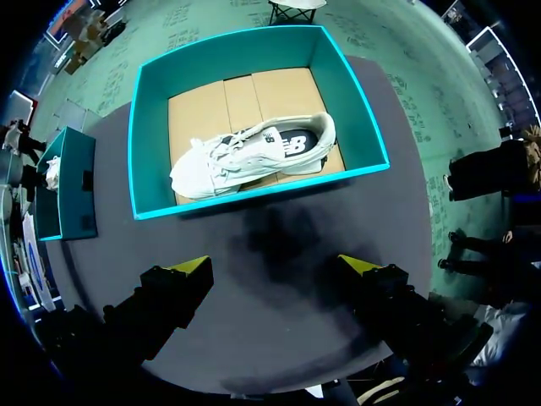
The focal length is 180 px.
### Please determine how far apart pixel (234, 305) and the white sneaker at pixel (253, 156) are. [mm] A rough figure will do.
307 mm

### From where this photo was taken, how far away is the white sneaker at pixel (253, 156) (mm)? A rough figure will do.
230 mm

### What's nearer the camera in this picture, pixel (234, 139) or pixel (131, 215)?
pixel (234, 139)

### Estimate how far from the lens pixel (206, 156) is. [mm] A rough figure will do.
256 mm

